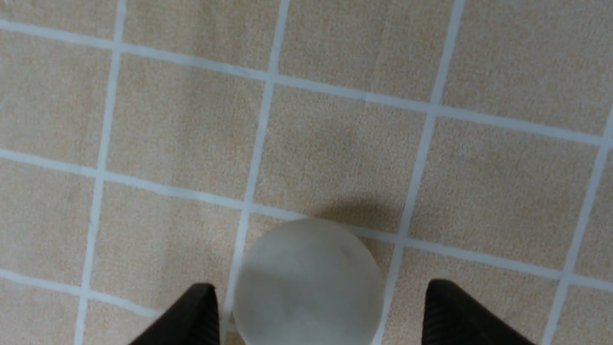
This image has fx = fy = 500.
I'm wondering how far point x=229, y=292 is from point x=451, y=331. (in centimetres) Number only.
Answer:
8.0
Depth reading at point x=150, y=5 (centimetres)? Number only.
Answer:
14.9
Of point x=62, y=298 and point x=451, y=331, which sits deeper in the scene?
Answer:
point x=62, y=298
